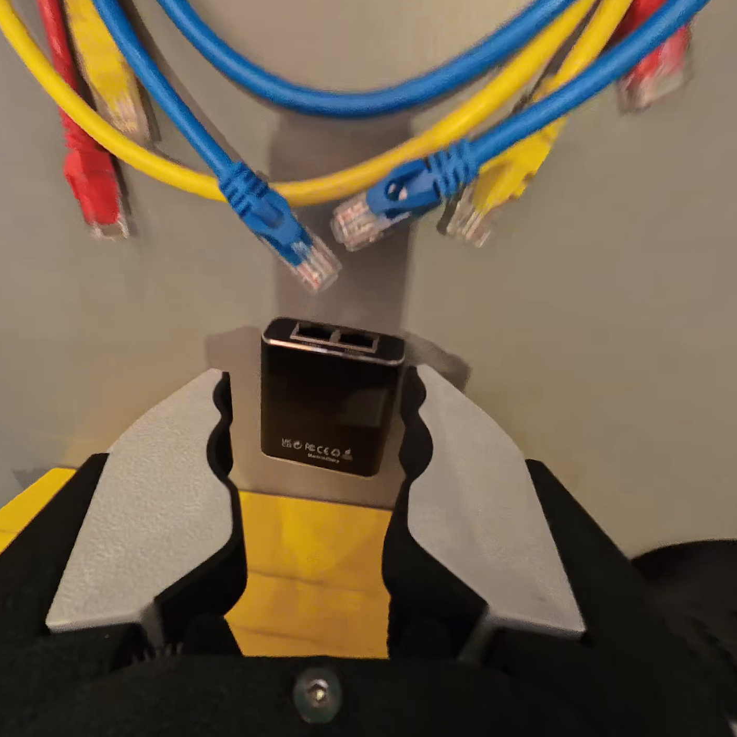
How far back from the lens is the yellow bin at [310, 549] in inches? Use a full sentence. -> The camera's distance to the yellow bin at [310, 549] comes out to 7.3 in.
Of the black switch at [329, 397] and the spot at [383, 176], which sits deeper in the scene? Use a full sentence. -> Between the black switch at [329, 397] and the spot at [383, 176], the object deeper in the scene is the black switch at [329, 397].
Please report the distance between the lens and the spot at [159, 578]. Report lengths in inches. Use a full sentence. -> The spot at [159, 578] appears at a camera distance of 2.4 in.
